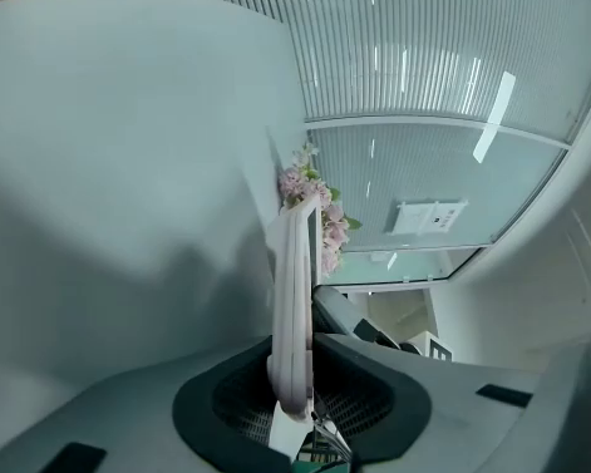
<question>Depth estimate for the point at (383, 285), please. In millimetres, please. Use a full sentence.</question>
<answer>The range from the camera to the point at (383, 285) is 2346 mm.</answer>
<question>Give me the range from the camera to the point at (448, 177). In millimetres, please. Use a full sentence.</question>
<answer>From the viewpoint of this photo, the point at (448, 177) is 897 mm away.</answer>
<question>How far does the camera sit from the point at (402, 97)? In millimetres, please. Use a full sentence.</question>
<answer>The camera sees the point at (402, 97) at a depth of 618 mm.</answer>
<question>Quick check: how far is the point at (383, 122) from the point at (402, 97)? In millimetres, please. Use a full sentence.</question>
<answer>The distance from the point at (383, 122) to the point at (402, 97) is 132 mm.</answer>
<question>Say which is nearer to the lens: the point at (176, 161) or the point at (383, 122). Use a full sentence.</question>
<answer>Weighing the point at (176, 161) against the point at (383, 122) for camera distance, the nearer is the point at (176, 161).</answer>
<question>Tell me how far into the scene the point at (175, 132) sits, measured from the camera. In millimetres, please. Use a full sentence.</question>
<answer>The z-distance from the camera to the point at (175, 132) is 87 mm.</answer>
